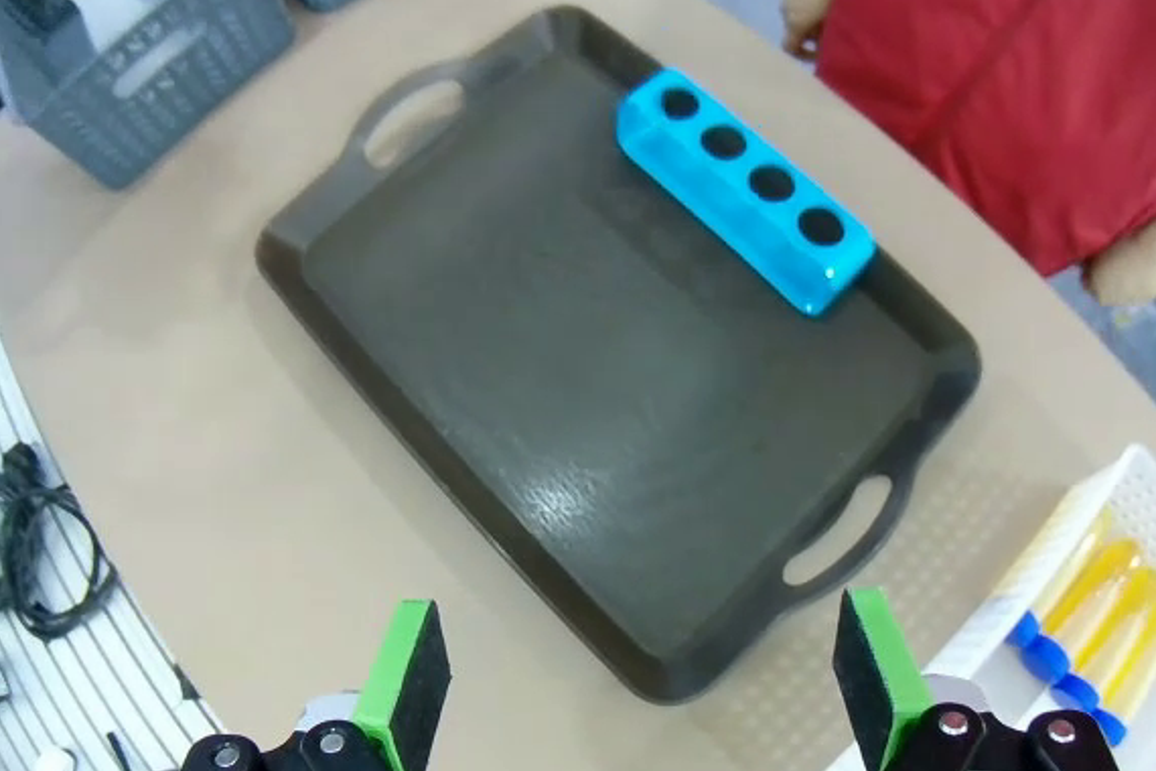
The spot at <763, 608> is 1.9 cm above the work surface.
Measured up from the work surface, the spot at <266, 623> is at 0.0 cm.
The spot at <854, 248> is 6.0 cm above the work surface.
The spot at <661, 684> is 2.2 cm above the work surface.
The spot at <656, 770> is 0.0 cm above the work surface.
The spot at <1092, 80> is 7.1 cm above the work surface.
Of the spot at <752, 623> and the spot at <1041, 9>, the spot at <752, 623> is lower.
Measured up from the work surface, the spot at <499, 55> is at 2.1 cm.
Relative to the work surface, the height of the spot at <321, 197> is 2.0 cm.
